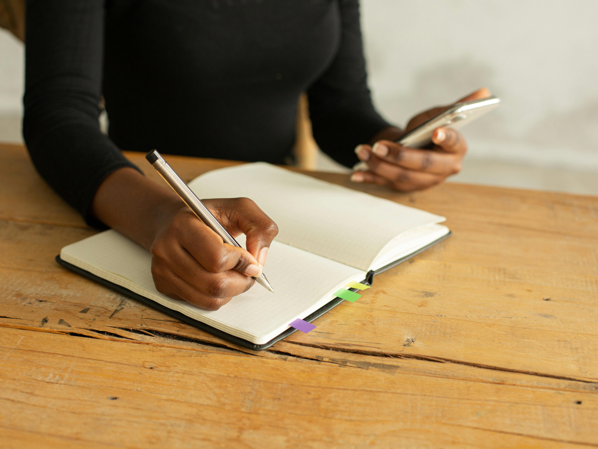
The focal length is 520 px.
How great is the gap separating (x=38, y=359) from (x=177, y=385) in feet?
0.43

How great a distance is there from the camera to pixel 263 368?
464 mm

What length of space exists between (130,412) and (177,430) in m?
0.04

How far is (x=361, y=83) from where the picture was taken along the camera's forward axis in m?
1.28

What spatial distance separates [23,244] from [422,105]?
2.63m

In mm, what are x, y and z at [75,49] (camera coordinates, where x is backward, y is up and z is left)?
(-819, 274, 350)

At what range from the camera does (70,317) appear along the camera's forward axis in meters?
0.52

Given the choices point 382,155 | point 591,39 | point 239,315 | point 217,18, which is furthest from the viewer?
point 591,39

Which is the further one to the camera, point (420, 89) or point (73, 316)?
point (420, 89)

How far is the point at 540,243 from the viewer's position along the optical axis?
2.45 ft

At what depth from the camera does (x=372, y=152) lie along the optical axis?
2.84ft

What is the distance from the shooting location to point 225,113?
1166 millimetres

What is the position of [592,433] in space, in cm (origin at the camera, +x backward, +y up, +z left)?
(-41, -16, -23)

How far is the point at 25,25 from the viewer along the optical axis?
0.87m

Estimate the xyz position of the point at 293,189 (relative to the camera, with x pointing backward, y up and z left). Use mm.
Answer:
(-801, 54, 9)

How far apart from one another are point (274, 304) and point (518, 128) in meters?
2.77

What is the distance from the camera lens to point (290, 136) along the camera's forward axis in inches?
52.6

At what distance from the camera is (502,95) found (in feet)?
9.39

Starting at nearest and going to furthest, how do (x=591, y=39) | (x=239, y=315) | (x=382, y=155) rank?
(x=239, y=315) → (x=382, y=155) → (x=591, y=39)

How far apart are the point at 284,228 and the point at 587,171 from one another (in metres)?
2.79

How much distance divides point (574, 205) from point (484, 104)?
26 cm

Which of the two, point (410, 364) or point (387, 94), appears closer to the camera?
point (410, 364)

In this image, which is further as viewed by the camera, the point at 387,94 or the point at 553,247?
the point at 387,94
